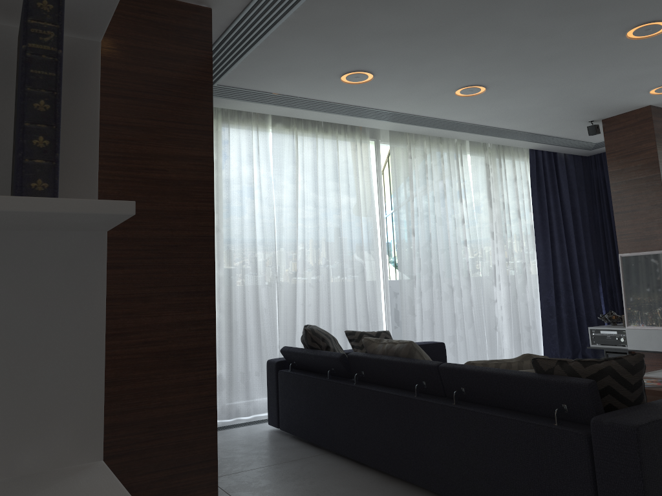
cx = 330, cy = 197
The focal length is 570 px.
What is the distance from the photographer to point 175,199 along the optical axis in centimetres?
287

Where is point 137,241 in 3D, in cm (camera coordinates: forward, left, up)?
(274, 93, -21)

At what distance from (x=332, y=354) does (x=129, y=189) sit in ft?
5.30

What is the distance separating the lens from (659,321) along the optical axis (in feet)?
16.8

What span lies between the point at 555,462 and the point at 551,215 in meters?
5.15

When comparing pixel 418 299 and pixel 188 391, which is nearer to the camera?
pixel 188 391

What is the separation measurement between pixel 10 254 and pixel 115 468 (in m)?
2.10

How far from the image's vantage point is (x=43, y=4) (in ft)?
2.71

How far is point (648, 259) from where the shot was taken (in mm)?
5252

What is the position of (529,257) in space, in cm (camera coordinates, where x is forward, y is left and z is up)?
(658, -229, -70)

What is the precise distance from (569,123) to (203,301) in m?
4.42

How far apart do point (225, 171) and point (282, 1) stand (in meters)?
2.01

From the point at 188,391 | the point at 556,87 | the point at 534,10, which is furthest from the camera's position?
the point at 556,87

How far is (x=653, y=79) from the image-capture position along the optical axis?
182 inches

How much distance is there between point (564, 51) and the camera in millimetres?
3975

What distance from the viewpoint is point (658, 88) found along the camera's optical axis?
15.9ft

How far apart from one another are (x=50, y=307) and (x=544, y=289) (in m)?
6.52

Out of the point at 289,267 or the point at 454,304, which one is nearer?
the point at 289,267

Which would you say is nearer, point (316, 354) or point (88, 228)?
point (88, 228)

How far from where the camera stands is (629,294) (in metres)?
5.37

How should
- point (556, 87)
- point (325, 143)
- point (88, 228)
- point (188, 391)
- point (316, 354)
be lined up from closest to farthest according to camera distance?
1. point (88, 228)
2. point (188, 391)
3. point (316, 354)
4. point (556, 87)
5. point (325, 143)

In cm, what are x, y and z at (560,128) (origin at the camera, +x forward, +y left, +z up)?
(597, -240, 72)

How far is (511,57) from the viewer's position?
4.05 metres
